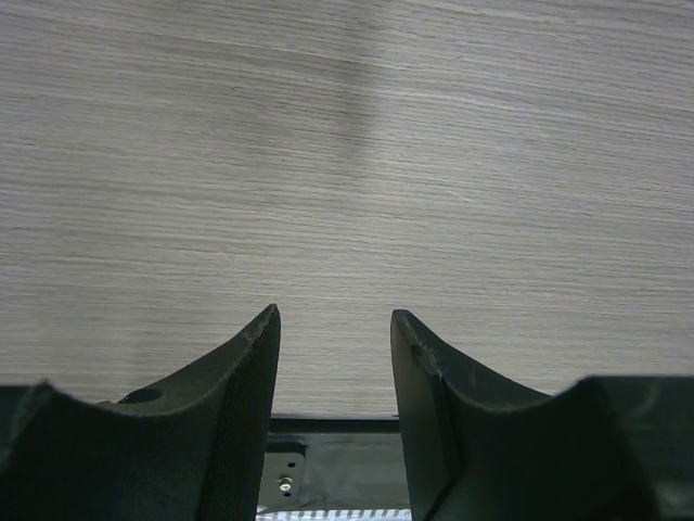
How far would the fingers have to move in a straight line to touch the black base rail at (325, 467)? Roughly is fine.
~238 mm

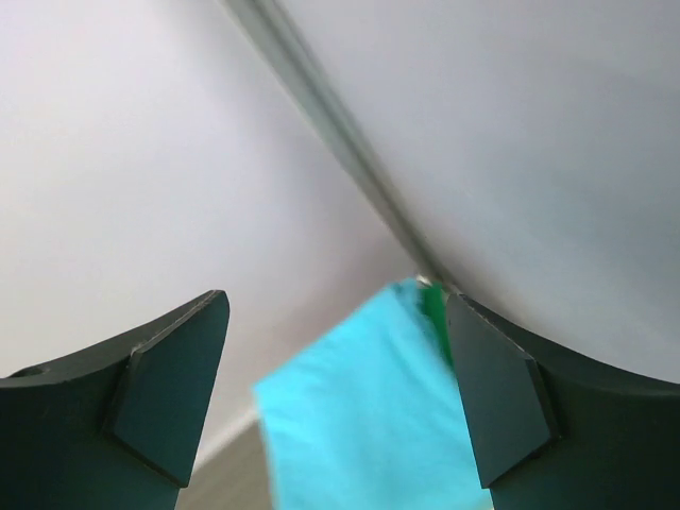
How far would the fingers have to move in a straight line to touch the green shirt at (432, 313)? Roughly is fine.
~293 mm

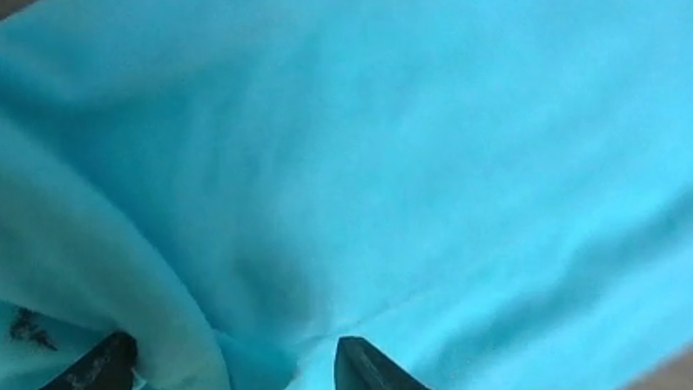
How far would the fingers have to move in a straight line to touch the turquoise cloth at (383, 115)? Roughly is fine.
~62 mm

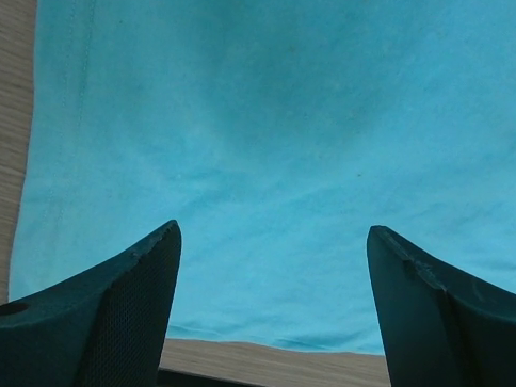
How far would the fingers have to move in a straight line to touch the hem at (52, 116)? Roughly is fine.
~105 mm

